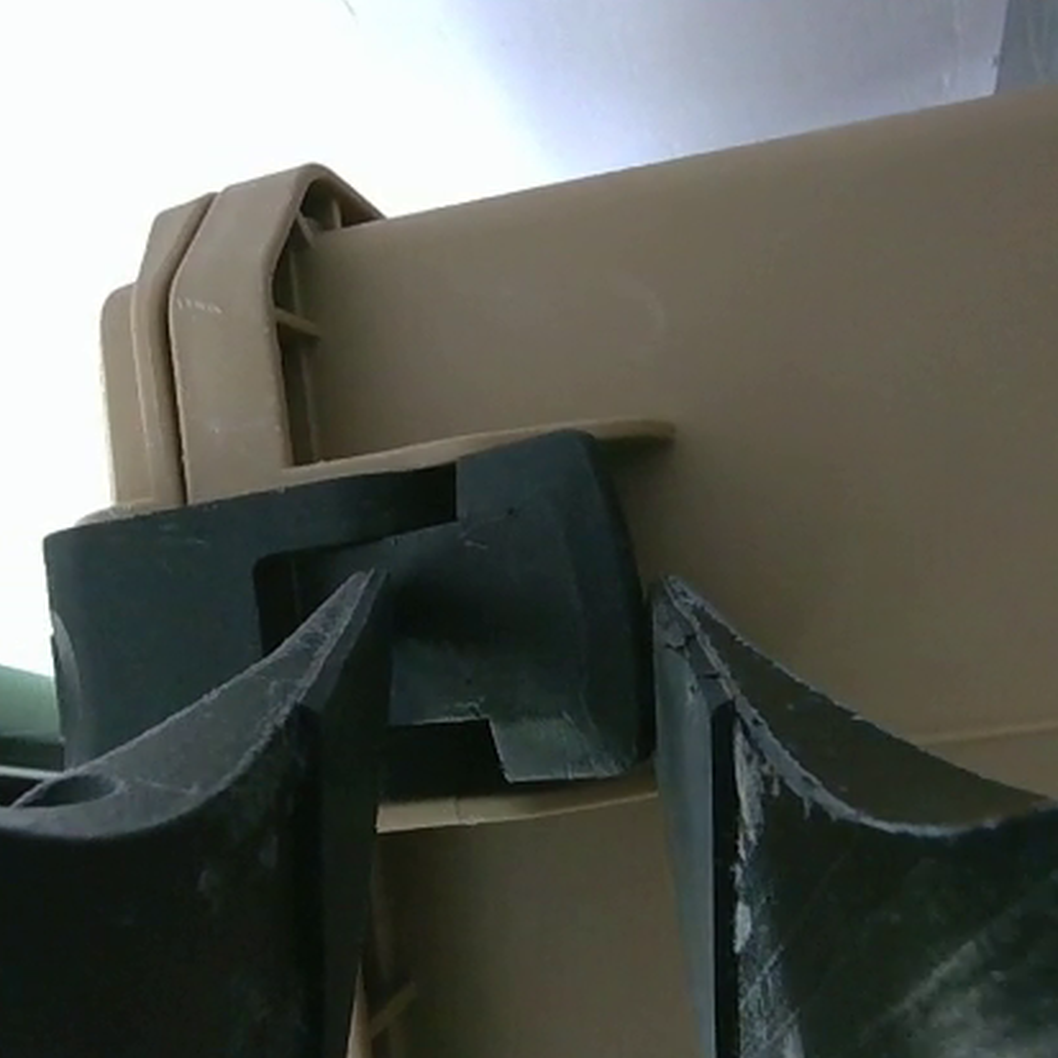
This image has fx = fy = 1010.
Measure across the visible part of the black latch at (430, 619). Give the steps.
Physical span: about 9.0 cm
Opposite edges: (54, 655), (638, 600)
Apparent span = sqrt((638 - 54)^2 + (655 - 600)^2) = 587 px
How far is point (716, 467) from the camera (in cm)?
17.0
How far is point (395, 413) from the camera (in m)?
0.178
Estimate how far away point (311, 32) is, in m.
0.311
